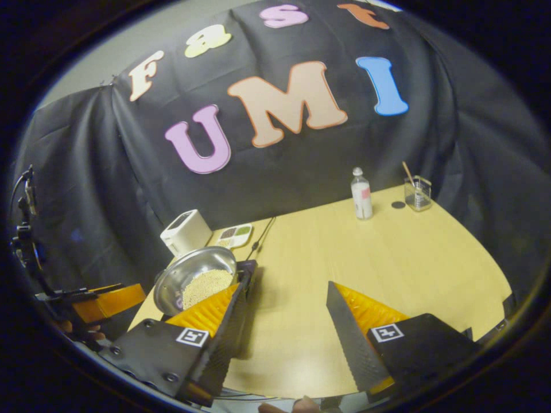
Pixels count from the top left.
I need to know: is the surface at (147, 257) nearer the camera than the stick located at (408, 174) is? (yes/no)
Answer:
no
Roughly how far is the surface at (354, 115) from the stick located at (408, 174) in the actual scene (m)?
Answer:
about 0.321 meters
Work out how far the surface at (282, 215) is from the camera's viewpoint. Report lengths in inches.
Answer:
about 31.9 inches
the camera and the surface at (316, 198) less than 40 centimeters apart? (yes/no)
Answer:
no
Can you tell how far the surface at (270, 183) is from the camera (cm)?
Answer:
about 73.4 centimeters
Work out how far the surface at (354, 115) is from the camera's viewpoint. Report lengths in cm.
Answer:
about 55.7 centimeters
